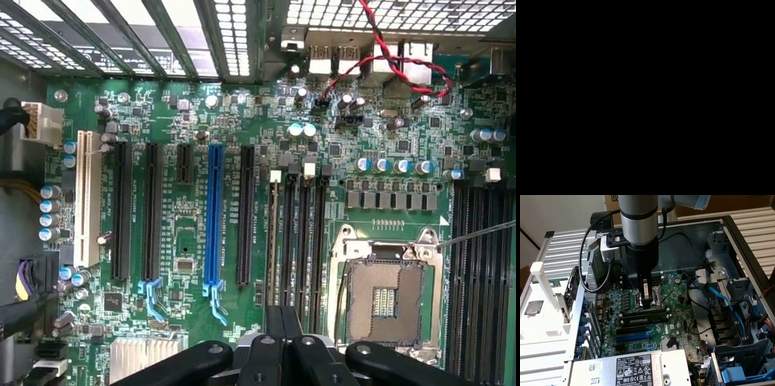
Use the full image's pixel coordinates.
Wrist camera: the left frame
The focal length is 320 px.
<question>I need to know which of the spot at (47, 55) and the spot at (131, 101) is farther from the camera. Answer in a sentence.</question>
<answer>The spot at (131, 101), it's more distant.</answer>
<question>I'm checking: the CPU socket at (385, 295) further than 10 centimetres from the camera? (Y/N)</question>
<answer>Y.</answer>
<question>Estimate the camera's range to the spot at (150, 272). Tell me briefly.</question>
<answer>Around 20.5 centimetres.</answer>
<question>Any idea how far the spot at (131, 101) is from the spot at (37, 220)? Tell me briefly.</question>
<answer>Just about 10.1 centimetres.</answer>
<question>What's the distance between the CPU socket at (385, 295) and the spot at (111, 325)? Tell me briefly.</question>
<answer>~18.7 centimetres</answer>
